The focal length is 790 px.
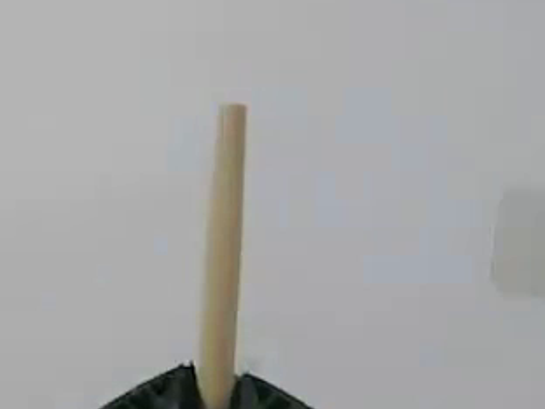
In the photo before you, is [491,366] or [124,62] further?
[124,62]

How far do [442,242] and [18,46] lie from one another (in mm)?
285

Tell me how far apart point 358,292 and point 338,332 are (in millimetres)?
24

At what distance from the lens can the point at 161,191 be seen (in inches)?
17.63

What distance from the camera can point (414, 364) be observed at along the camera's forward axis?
15.79 inches

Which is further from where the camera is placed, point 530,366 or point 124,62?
point 124,62

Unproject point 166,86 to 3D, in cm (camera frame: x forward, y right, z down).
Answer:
(45.7, -6.1, -6.8)

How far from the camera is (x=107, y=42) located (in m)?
0.473

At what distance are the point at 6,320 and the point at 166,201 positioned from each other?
4.78 inches

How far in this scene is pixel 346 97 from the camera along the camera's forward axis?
427mm

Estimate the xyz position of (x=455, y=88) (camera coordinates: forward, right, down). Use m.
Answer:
(0.411, 0.095, -0.060)

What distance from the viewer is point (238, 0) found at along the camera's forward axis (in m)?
0.452

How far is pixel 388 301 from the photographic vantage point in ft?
1.340

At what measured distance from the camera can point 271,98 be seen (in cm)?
43.9

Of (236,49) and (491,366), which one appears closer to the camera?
(491,366)

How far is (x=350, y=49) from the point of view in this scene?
0.429m

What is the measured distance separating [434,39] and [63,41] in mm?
222

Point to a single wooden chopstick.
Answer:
(222, 245)
